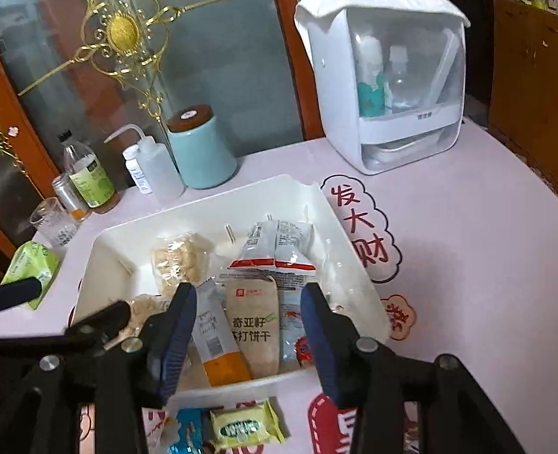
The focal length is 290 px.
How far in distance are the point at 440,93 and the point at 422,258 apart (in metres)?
0.265

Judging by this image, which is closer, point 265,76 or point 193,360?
point 193,360

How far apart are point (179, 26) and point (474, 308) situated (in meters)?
0.618

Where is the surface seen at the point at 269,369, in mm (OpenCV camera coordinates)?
(-6, 132, 243)

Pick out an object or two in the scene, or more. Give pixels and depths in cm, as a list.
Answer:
- green-yellow candy [244, 427]: 21.8 cm
- blue wrapper [183, 431]: 20.1 cm

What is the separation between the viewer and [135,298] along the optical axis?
274 mm

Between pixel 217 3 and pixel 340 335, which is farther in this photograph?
pixel 217 3

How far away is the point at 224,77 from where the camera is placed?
491 mm

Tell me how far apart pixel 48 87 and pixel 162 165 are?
0.331 metres

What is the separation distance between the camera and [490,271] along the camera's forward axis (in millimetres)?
291

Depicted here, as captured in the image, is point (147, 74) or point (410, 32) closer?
point (410, 32)

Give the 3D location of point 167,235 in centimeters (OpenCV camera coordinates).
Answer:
(-15.1, 1.3, 37.1)

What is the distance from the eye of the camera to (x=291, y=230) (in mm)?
340

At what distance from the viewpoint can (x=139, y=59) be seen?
1.387ft

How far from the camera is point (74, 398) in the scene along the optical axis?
57mm

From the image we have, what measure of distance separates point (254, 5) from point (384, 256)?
0.466m

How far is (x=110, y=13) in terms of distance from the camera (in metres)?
0.345

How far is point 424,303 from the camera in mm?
289
